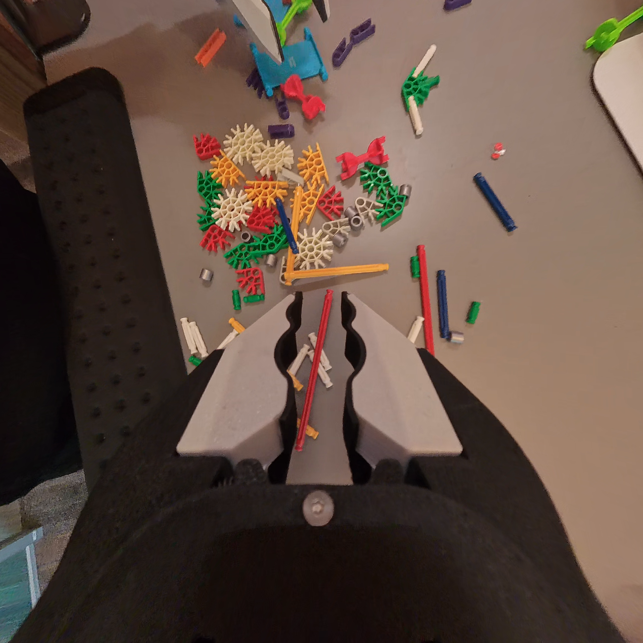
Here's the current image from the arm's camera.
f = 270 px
How far do you reckon the black perforated armrest @ column 87, row 243 is from pixel column 125, row 26? A rough figure will do. Tell me briefly.
About 10 in, straight-line.

Are the camera and pixel column 493, row 345 separated by more than 4 in? (yes/no)
yes

Can you estimate how far pixel column 23, row 225 is from the long red rod @ column 314, row 368? A rough figure will do. Tell me briefly.
Straight line: 11 in.

Tell me the distance between the camera and pixel column 125, row 26. A rough figure will do. Answer in a sentence.
That's 11 in.

